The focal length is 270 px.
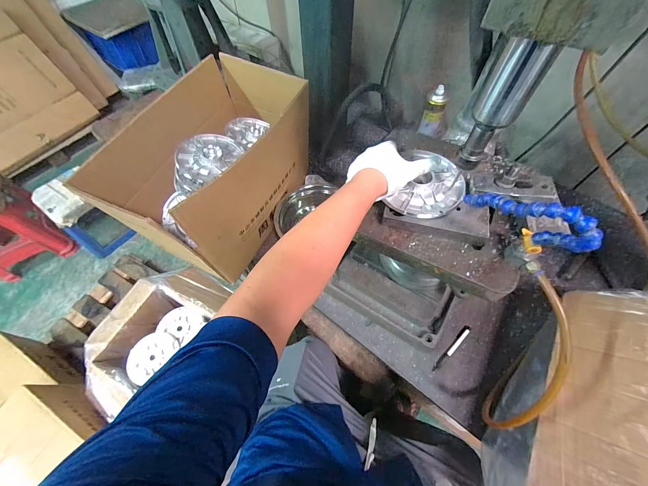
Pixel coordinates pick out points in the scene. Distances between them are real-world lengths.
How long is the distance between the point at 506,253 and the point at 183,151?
61.6 centimetres

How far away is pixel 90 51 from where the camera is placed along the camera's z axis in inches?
71.63

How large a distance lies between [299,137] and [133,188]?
0.43m

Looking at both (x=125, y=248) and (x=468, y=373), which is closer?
(x=468, y=373)

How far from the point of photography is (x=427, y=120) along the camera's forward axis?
2.846 feet

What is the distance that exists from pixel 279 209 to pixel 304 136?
8.34 inches

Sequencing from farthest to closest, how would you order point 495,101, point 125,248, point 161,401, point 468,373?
1. point 125,248
2. point 468,373
3. point 495,101
4. point 161,401

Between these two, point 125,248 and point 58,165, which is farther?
point 58,165

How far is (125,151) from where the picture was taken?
0.61 meters

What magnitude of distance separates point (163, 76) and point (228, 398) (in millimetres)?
915

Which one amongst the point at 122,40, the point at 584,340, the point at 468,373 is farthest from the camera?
the point at 122,40

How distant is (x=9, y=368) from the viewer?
93.2cm

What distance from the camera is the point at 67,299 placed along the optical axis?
141.9 centimetres

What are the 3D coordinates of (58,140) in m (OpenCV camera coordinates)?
(-1.671, -0.647, 1.718)

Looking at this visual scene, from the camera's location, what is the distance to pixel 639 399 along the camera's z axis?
1.312ft

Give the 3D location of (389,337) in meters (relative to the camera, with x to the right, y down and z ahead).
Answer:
(0.154, 0.224, 0.646)

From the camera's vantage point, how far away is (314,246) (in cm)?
31.8

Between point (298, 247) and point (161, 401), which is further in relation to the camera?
point (298, 247)

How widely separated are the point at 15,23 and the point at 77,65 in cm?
27.8

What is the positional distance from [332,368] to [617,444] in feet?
1.63

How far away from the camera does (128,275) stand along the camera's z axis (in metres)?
1.37

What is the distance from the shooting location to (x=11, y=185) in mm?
1323

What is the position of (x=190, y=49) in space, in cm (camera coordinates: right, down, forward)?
(-35.0, -50.5, 71.3)
